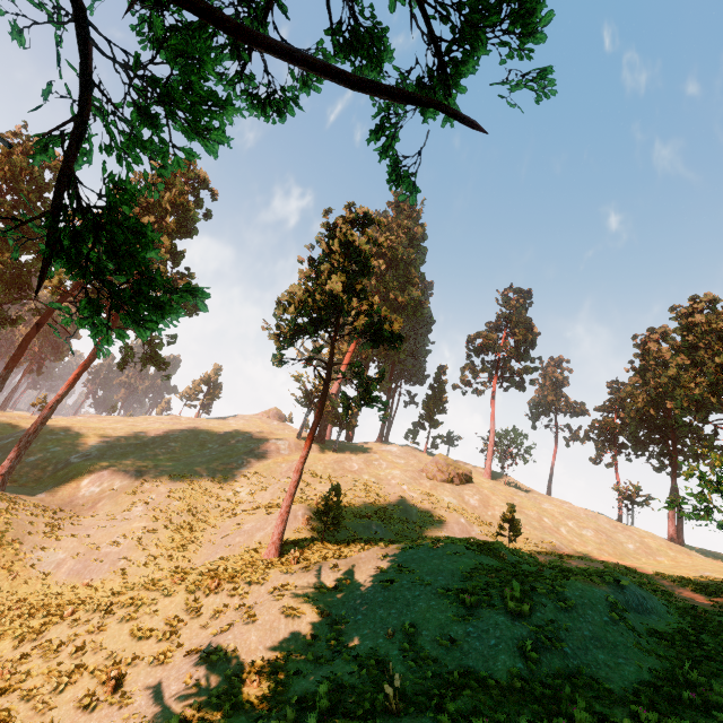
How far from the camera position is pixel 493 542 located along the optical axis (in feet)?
62.5

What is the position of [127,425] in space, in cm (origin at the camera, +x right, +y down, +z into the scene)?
(-3339, 909, 5150)

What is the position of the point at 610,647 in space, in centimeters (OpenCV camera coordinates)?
(700, 805, 1016)

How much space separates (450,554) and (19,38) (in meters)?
18.3

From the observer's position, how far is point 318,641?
488 inches

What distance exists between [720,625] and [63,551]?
3324 centimetres

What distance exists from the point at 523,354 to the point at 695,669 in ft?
193

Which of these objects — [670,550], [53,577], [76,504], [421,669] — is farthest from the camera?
[670,550]

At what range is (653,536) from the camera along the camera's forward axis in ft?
136

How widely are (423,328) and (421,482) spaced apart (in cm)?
3891

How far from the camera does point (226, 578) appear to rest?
16.8 meters

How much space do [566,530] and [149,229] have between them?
4475cm

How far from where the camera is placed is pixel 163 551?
2389 centimetres

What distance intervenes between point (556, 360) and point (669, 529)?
127 feet

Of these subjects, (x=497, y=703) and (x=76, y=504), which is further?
(x=76, y=504)

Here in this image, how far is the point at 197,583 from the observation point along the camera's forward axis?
16.6 metres

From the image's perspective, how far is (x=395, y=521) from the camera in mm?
30094

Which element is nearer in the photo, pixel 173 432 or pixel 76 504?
pixel 76 504

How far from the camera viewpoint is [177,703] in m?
10.3

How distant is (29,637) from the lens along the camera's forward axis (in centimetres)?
1511

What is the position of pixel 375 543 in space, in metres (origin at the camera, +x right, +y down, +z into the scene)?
(0.93, 12.06, 23.89)

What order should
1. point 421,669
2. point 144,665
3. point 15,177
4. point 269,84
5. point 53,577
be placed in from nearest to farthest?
point 269,84 < point 421,669 < point 144,665 < point 53,577 < point 15,177
